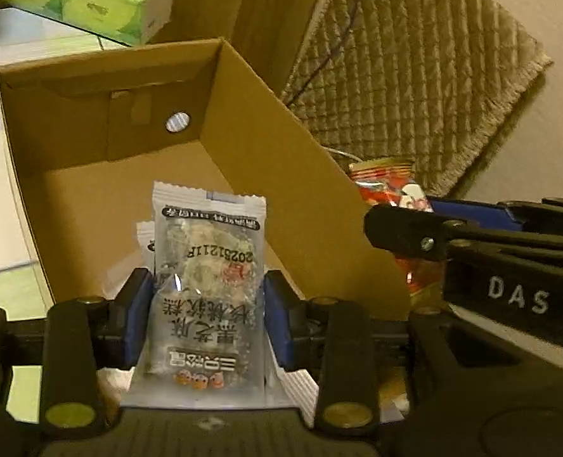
From where this photo was taken, how far away is the red packet located at (381, 187)? -> 22.1 cm
In three-dimensional space, how far apart are the open cardboard box located at (286, 149) and the spot at pixel (556, 149)? -> 52.1 cm
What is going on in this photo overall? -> A black gripper with blue pads is holding a clear wrapped snack packet with dark printing. Behind it is an open cardboard box, with a red packet to the right. A quilted tan mat or cover and part of a green box can be seen in the background.
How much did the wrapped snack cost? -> The photo doesn't show what the snack cost, so I can't tell.
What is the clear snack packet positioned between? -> The gripper's two blue-padded fingers
For this image, determine the depth of the spot at pixel (556, 149). -> 66.4 cm
